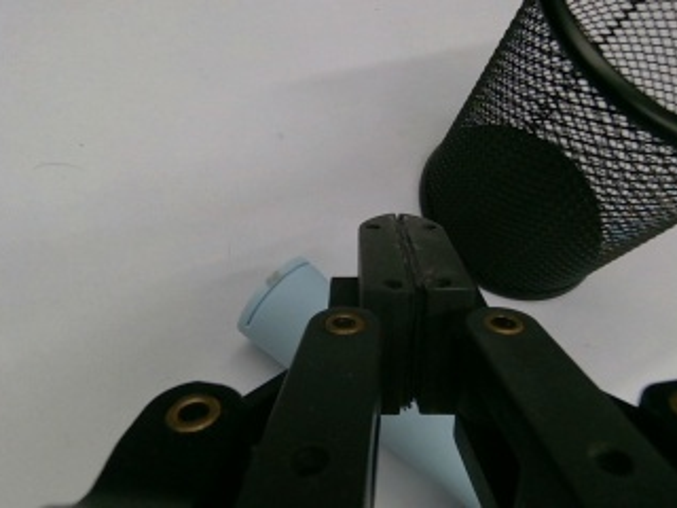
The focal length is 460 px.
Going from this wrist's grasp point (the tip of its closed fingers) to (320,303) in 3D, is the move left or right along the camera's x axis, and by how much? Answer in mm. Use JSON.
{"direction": "left", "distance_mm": 22}

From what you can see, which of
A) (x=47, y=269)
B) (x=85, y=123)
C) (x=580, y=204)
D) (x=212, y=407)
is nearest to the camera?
(x=212, y=407)

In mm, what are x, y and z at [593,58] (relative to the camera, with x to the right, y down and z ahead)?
(54, -42, 94)

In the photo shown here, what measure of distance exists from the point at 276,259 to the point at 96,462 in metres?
0.083

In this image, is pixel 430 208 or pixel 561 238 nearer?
pixel 561 238

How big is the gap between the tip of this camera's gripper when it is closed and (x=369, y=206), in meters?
0.078

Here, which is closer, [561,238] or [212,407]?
[212,407]

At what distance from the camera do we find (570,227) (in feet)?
0.439

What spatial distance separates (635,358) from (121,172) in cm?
21.3

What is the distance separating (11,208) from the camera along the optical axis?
163mm

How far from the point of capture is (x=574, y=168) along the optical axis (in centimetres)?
11.6

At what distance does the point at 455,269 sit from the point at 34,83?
186 millimetres

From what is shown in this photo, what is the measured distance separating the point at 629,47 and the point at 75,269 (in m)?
0.207

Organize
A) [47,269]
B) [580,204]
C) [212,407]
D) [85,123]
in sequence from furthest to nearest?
1. [85,123]
2. [47,269]
3. [580,204]
4. [212,407]

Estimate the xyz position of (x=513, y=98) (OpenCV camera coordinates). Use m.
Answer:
(0.048, -0.043, 0.123)

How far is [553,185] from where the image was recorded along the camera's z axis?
0.408ft

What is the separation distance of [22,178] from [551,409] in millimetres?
184

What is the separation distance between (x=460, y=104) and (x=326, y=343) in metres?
0.180

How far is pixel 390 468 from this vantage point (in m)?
0.148

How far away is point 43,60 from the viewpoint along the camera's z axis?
0.190 m

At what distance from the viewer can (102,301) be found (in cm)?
15.6

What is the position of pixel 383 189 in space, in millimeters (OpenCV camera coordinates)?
(19, -27, 191)

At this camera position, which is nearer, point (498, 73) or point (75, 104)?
point (498, 73)

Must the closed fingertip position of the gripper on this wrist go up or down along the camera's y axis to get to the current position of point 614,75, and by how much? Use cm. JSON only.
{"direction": "up", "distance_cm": 4.0}

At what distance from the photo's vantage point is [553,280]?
6.60 inches

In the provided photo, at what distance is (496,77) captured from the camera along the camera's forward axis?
0.426ft

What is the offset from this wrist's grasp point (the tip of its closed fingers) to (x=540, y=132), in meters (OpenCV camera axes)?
(0.037, -0.034, 0.007)
